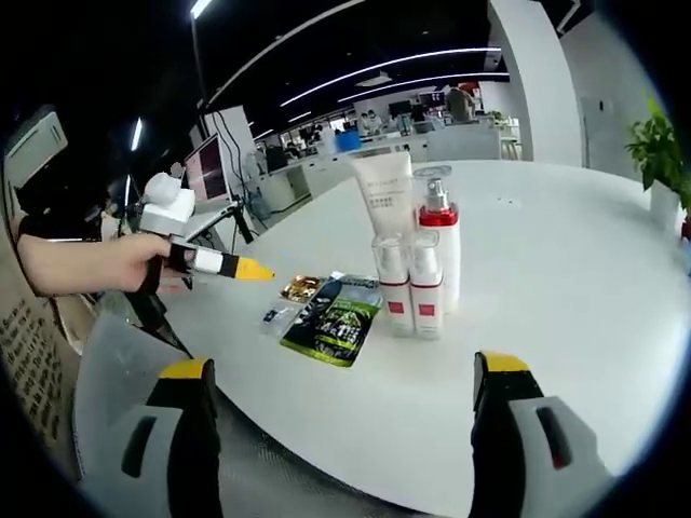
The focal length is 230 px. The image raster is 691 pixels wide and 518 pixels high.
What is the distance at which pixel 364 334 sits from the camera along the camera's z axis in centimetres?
26.2

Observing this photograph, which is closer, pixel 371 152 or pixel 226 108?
pixel 371 152

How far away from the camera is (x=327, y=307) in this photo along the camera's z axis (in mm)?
321

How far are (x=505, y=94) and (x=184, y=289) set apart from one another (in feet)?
19.444

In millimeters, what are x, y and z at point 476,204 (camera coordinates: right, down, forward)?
(322, -130, 474)

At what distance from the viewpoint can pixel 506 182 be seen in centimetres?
54.6

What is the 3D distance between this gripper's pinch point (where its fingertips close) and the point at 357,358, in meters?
0.122

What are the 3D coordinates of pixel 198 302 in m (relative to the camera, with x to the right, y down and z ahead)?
(-0.342, 0.105, 0.447)

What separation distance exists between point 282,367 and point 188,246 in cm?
18.2

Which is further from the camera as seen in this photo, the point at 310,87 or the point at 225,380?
the point at 310,87

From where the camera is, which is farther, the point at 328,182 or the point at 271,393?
the point at 328,182

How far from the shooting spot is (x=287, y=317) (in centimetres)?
33.0

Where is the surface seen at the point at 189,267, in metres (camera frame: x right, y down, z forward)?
(-0.175, 0.010, 0.214)

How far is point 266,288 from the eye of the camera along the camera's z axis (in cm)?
41.9

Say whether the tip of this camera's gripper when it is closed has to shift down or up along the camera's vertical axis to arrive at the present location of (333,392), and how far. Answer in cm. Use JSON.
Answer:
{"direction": "down", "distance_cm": 8.4}

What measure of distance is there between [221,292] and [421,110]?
495.8 cm

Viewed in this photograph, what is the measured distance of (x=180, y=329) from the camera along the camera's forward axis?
372 mm

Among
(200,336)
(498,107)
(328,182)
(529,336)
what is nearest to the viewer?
(529,336)

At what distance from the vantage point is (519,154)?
2.032m

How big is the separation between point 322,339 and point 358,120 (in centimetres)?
563.1

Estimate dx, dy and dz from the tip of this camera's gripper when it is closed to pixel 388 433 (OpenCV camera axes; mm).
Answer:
(27, 99, 25)

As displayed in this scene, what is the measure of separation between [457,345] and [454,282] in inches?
2.74

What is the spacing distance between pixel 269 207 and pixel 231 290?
339.5 centimetres

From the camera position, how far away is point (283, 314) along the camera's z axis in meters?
0.338

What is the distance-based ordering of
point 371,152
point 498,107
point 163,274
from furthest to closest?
point 498,107, point 371,152, point 163,274

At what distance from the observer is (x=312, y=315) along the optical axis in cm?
31.5

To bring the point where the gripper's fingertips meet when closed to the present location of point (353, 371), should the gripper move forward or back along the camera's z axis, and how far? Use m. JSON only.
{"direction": "forward", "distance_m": 0.095}
